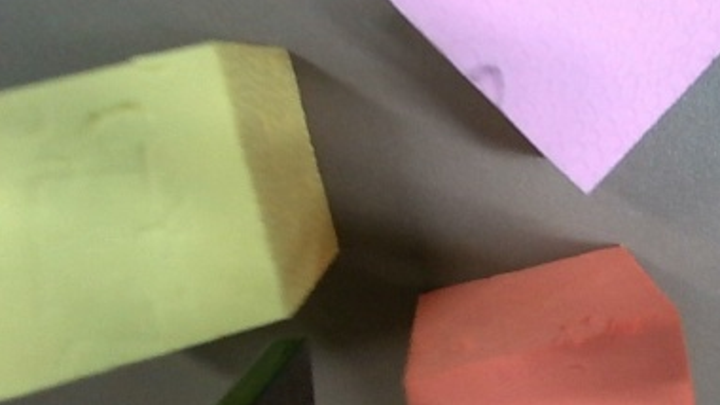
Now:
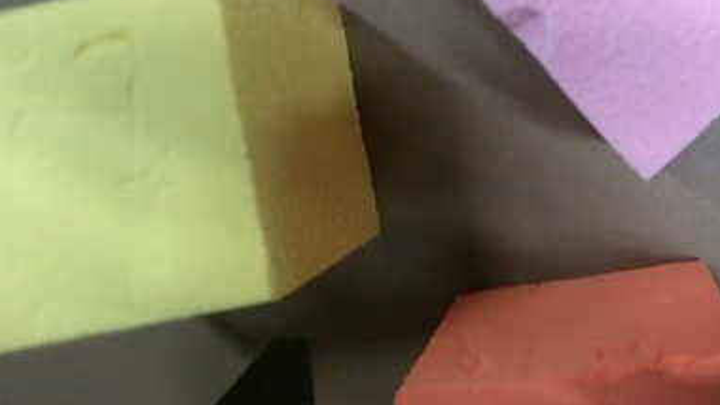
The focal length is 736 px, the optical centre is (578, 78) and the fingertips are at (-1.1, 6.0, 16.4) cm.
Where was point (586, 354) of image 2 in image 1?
[550, 329]
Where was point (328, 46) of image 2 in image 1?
[287, 90]
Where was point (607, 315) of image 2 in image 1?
[556, 297]
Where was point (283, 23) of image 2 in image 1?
[259, 79]
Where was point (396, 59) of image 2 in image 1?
[342, 95]
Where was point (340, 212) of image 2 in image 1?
[313, 236]
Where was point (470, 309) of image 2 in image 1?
[436, 304]
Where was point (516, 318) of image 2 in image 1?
[479, 308]
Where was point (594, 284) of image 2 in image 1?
[536, 274]
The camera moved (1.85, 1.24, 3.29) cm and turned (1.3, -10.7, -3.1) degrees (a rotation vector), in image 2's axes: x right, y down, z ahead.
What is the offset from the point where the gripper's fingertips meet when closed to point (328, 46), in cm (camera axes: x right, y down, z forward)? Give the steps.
Same point in image 1: (287, 90)
Lens distortion: small
Corrected for the turn = (287, 90) rotated by (-1.3, 10.7, 3.1) degrees = (436, 94)
Parallax in x = 436 - 328 = 108 px
Pixels from centre = 436 - 578 = -142 px
Depth = (focal length · move right - pixels from centre · move ahead) / parallax = (736 · 1.85 - (-142) · 3.29) / 108 = (1361.6 - (-467.18)) / 108 = 1828.78 / 108 = 16.9 cm
Right of the camera = (x - centre x) · depth / focal length = (328 - 578) · 16.9 / 736 = -5.7 cm
Down from the camera = (y - centre y) · depth / focal length = (46 - 78) · 16.9 / 736 = -0.7 cm
From the fingertips = (right, down, depth) - fingertips = (-5.7, -0.7, 16.9) - (-1.1, 6.0, 16.4) = (-4.6, -6.7, 0.5) cm
Between the fingers? no
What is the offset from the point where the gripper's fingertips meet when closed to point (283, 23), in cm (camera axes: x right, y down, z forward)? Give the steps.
Same point in image 1: (259, 79)
Lens distortion: small
Corrected for the turn = (259, 79) rotated by (-1.3, 10.7, 3.1) degrees = (412, 83)
Parallax in x = 412 - 283 = 129 px
Pixels from centre = 412 - 578 = -166 px
Depth = (focal length · move right - pixels from centre · move ahead) / parallax = (736 · 1.85 - (-166) · 3.29) / 129 = (1361.6 - (-546.14)) / 129 = 1907.74 / 129 = 14.8 cm
Right of the camera = (x - centre x) · depth / focal length = (283 - 578) · 14.8 / 736 = -5.9 cm
Down from the camera = (y - centre y) · depth / focal length = (23 - 78) · 14.8 / 736 = -1.1 cm
From the fingertips = (right, down, depth) - fingertips = (-5.9, -1.1, 14.8) - (-1.1, 6.0, 16.4) = (-4.8, -7.1, -1.6) cm
Between the fingers? no
